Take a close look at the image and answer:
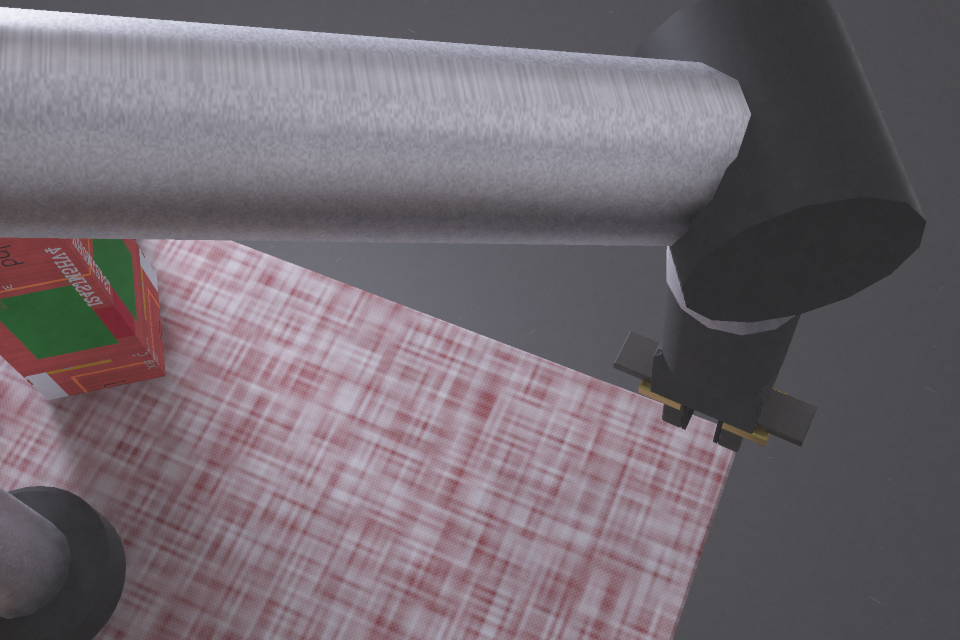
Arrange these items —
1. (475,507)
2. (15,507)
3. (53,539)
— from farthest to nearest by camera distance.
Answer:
(475,507) → (53,539) → (15,507)

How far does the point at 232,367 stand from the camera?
0.64m

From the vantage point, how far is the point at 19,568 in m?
0.51

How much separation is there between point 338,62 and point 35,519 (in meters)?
0.37

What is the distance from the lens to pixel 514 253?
1.49m

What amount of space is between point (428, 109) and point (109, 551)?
0.40 meters

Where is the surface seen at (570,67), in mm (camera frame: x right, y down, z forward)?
(24, -66, 275)

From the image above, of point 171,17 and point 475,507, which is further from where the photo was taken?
point 171,17

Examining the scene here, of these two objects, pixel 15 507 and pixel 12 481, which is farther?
pixel 12 481

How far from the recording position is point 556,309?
1.45 meters

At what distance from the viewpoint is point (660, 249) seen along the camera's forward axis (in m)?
1.49

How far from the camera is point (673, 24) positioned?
30.8cm

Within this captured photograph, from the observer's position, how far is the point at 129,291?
595mm

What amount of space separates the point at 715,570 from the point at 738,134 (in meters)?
1.09

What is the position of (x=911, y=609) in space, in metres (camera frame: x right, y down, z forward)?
(0.521, 0.350, 1.262)

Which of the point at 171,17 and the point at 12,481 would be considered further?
the point at 171,17

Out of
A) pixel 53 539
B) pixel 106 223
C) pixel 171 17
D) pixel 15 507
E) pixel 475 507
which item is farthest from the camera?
pixel 171 17

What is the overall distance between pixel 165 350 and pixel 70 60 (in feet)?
1.44

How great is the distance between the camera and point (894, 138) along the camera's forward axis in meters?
1.57

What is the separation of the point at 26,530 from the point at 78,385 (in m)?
0.14

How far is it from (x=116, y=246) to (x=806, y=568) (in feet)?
3.24

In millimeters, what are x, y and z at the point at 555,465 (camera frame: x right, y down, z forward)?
(44, 85, 611)

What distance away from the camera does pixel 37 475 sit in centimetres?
61.5
